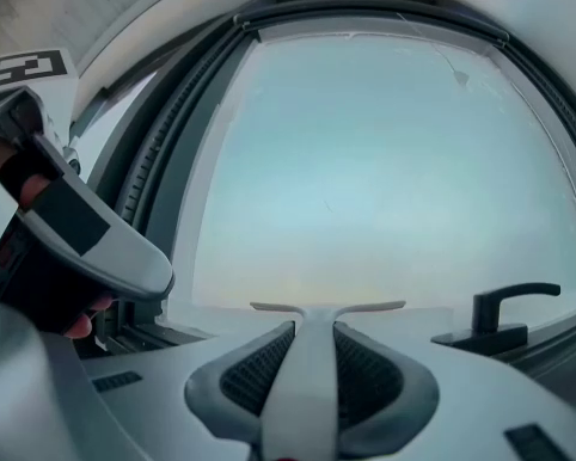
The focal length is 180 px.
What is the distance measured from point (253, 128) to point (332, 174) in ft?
0.549

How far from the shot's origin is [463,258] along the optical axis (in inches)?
5.99

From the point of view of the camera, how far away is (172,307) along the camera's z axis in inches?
8.48

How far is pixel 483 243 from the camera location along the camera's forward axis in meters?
0.148

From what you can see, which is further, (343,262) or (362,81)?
(362,81)

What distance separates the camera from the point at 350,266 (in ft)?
0.545

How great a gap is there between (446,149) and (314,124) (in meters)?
0.203

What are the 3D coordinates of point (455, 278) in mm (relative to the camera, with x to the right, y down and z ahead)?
(167, 49, 132)

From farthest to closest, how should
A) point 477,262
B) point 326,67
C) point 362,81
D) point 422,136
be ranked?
point 326,67 → point 362,81 → point 422,136 → point 477,262

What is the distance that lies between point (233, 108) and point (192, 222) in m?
0.241

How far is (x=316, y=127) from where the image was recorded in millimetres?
254

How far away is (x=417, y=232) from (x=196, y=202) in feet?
0.989

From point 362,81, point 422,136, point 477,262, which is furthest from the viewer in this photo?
point 362,81

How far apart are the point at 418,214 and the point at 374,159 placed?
9.2 cm

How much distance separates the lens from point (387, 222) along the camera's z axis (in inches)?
7.39

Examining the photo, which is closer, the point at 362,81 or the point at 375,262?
the point at 375,262

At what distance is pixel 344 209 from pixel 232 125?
25.5 cm

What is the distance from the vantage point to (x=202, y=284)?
0.222 m

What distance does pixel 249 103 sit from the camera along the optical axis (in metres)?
0.317

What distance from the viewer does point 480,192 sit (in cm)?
16.2

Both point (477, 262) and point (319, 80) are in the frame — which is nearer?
point (477, 262)

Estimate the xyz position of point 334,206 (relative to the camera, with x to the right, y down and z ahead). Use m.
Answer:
(0.054, -0.029, 0.209)

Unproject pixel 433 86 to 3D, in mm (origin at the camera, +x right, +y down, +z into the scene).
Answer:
(271, -289, 230)
